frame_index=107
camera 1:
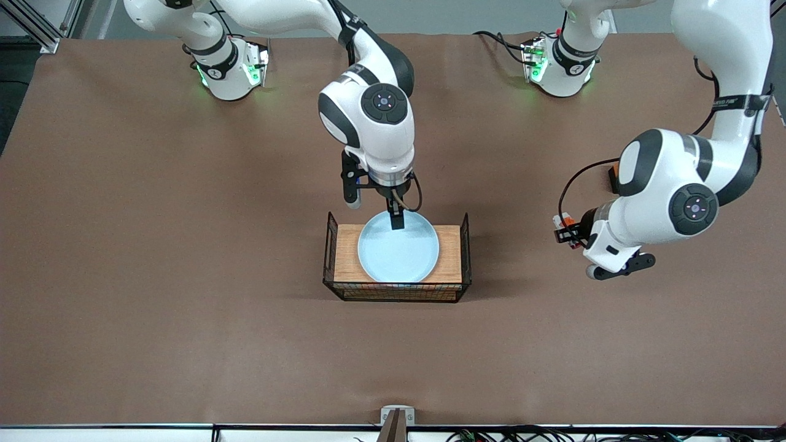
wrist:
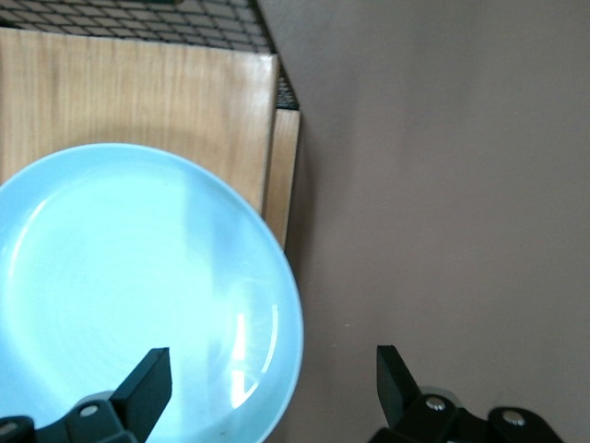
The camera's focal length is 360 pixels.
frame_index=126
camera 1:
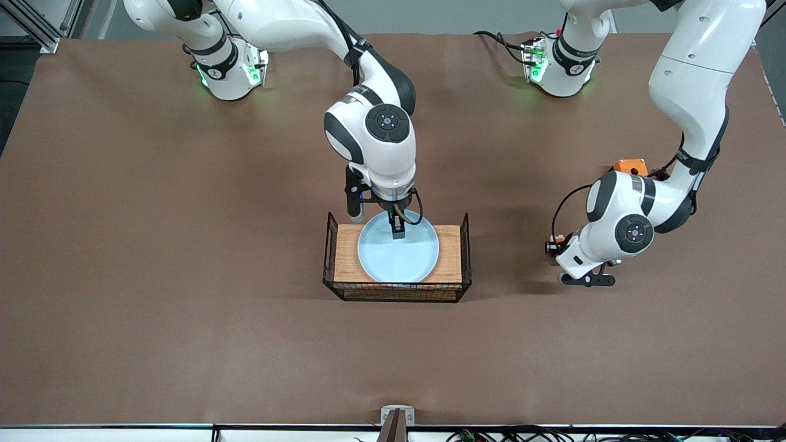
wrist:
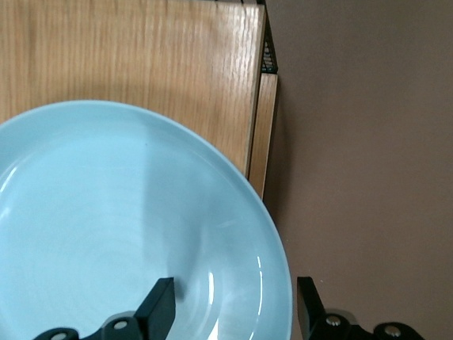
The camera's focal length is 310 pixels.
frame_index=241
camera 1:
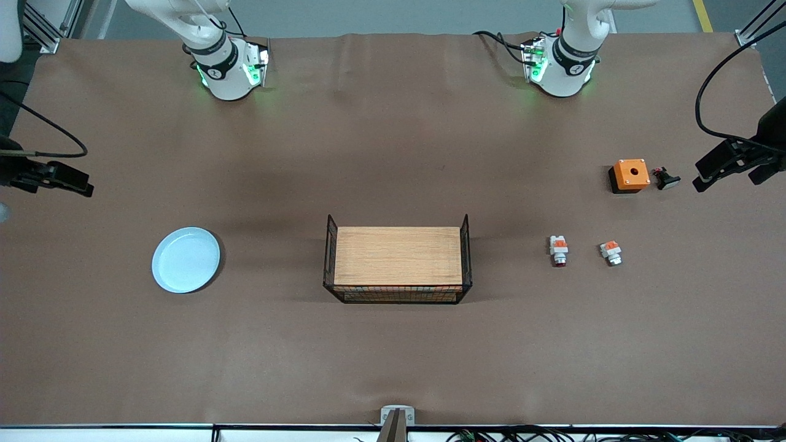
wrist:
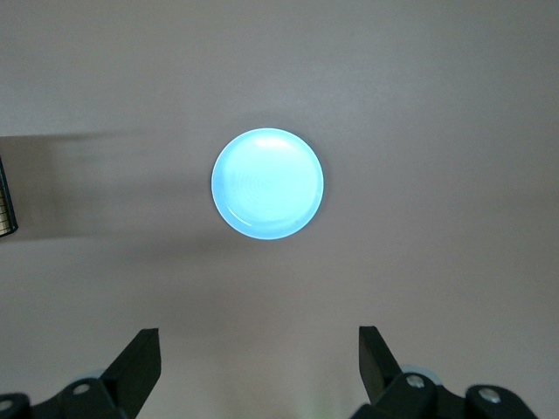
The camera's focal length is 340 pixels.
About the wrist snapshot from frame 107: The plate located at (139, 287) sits 8 cm from the gripper's fingertips.
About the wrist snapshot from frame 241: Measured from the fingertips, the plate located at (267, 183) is 42 cm away.
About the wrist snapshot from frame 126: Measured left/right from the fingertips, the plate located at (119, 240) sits 6 cm left.
